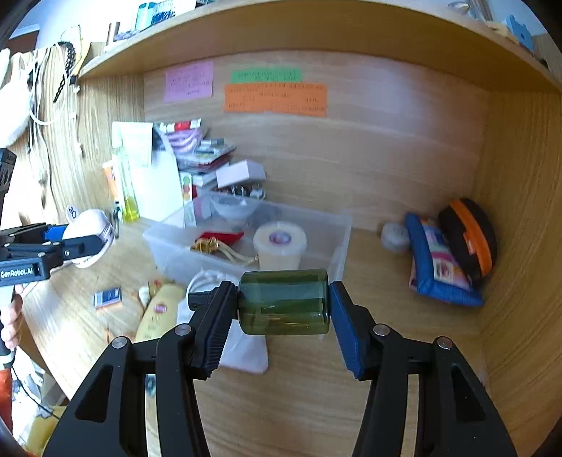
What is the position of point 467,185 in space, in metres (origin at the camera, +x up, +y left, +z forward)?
(0.084, -0.360, 0.313)

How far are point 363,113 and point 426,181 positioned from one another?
0.563 feet

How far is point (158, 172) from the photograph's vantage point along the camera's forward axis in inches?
14.76

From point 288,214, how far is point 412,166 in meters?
0.246

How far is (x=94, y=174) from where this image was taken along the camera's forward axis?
36.6cm

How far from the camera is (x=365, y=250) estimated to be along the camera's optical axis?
1.245ft

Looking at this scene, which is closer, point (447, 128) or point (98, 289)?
point (98, 289)

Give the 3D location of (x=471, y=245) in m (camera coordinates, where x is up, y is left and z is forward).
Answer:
(-0.022, -0.263, 0.224)

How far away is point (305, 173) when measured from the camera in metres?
0.424

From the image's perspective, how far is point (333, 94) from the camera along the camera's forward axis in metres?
0.333

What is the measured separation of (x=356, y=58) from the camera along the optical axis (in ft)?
0.928

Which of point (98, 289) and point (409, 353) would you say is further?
point (98, 289)

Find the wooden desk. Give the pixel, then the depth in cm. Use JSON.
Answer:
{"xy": [385, 281], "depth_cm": 31.1}

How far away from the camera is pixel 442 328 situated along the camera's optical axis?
0.224 meters

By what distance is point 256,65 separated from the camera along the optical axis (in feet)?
1.115

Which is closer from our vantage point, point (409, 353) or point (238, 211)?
point (409, 353)

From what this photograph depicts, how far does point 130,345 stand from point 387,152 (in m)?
0.422

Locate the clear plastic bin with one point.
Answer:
[341,230]

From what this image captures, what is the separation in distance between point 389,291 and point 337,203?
0.204 meters
